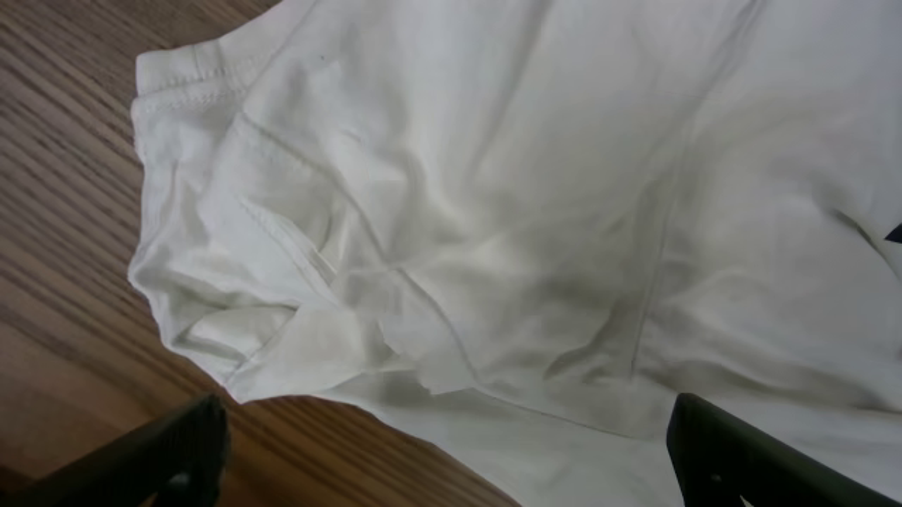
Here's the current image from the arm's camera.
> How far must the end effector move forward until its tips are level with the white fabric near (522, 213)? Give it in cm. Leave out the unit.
9.6
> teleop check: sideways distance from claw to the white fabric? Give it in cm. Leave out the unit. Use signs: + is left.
-2.8
